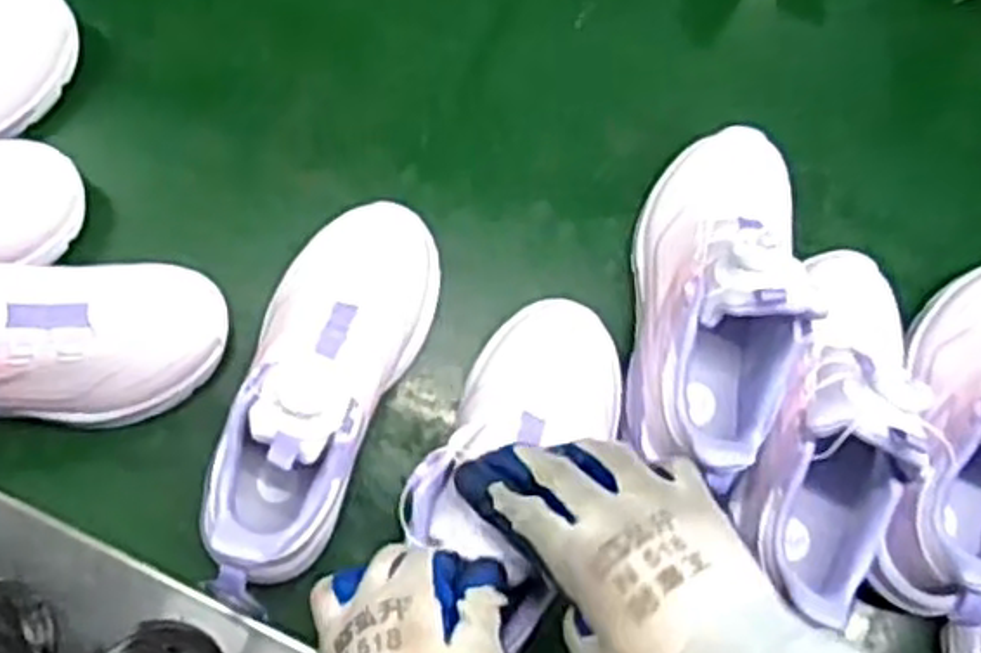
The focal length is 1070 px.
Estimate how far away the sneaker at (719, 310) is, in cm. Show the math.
Edge pixels: (738, 125), (721, 496)
Real span across the line of sight ≈ 20.3 cm
Apparent span = √((738 - 721)² + (496 - 125)²) = 371 px
Depth = focal length × real span / apparent span = 1070 × 20.3 / 371 = 58.5 cm
